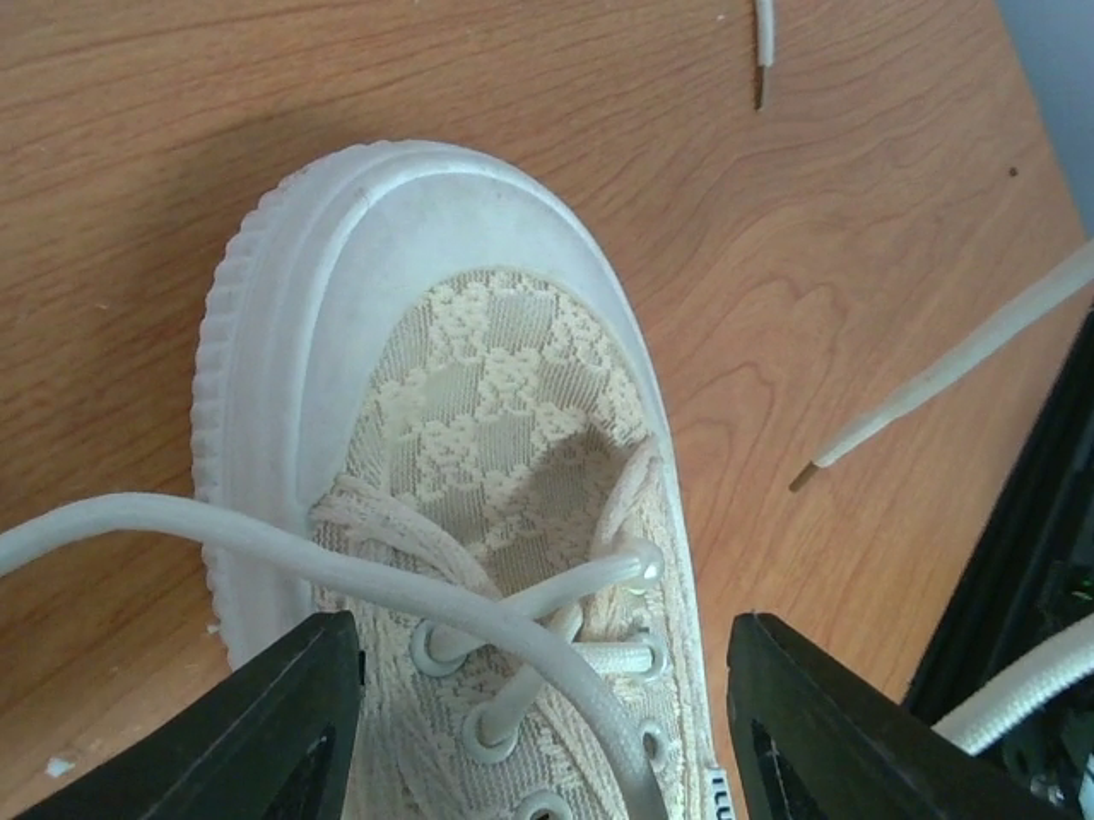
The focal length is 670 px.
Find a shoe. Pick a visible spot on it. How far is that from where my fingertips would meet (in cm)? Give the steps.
Where the fingertips would meet: at (545, 654), depth ~ 9.5 cm
Shoe: at (428, 397), depth ~ 11.8 cm
Ahead = object depth - fingertip depth = 11.8 - 9.5 = 2.3 cm
Right of the fingertips ~ -2.1 cm
Down from the fingertips ~ -3.7 cm
Distance = sqrt(ahead**2 + right**2 + down**2) = sqrt(2.3**2 + (-2.1)**2 + (-3.7)**2) = 4.8 cm
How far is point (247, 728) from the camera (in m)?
0.067
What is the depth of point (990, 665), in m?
0.292
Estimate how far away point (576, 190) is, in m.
0.198
